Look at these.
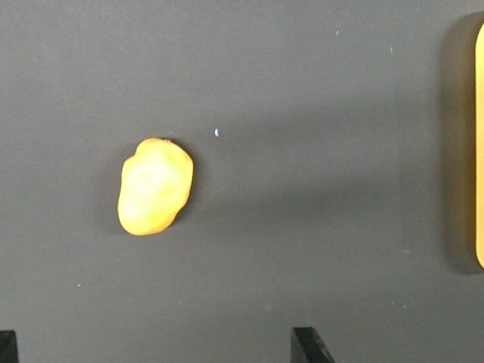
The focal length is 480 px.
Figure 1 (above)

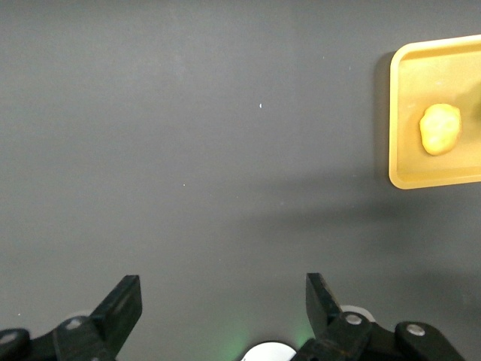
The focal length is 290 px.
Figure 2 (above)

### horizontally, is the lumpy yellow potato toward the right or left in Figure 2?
Right.

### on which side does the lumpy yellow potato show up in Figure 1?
Left.

